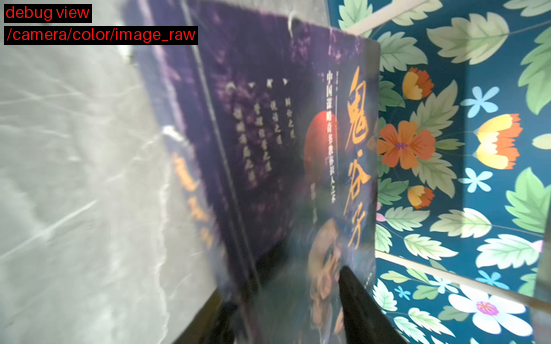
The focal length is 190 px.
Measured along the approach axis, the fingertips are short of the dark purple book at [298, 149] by 19 mm.
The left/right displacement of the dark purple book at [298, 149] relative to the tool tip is 6 mm to the right.
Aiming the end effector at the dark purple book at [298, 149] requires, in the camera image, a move up.
